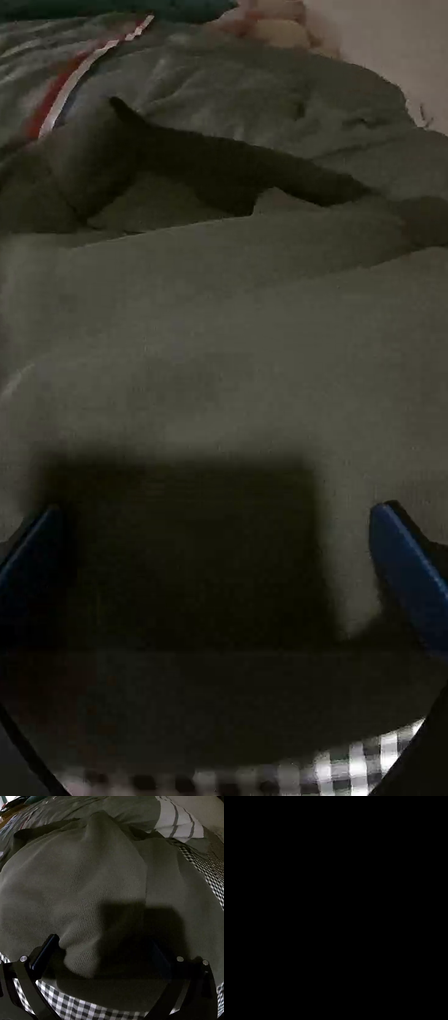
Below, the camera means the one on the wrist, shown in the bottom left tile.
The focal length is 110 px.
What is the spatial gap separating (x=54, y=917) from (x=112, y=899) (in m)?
0.063

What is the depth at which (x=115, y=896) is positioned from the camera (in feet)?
0.336

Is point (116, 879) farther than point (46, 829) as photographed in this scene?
No

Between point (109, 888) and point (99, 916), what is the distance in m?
0.029

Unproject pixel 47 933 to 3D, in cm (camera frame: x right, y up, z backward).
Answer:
(-6.9, -2.9, -9.8)

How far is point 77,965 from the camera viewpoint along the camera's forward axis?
0.268 ft

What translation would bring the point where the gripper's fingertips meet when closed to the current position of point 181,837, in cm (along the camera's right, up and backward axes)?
(21.6, 23.7, -7.8)

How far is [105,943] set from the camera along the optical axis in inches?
3.46

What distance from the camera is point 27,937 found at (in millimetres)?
92

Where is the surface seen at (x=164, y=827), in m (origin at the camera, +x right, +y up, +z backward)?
(0.151, 0.220, -0.206)

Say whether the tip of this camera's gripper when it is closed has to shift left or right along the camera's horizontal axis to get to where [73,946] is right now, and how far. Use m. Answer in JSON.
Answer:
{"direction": "left", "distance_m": 0.026}

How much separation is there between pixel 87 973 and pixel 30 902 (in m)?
0.106

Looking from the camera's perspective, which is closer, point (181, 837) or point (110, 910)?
point (110, 910)

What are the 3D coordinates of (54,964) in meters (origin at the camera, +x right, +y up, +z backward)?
(-0.057, -0.058, -0.085)

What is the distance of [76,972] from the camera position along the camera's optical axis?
81 mm

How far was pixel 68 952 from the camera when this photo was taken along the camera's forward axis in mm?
89

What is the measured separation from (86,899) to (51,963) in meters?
0.075

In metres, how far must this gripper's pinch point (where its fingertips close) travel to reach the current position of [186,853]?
0.299

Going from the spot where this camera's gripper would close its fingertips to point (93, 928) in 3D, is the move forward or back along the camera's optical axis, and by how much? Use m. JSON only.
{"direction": "back", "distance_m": 0.039}

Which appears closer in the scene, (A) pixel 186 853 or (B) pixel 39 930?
(B) pixel 39 930

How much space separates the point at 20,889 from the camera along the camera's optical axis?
10.5cm

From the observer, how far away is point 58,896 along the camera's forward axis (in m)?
0.105

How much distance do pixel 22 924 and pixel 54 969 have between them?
0.068 metres

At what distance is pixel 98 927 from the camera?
0.090m

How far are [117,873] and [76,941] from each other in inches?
3.14
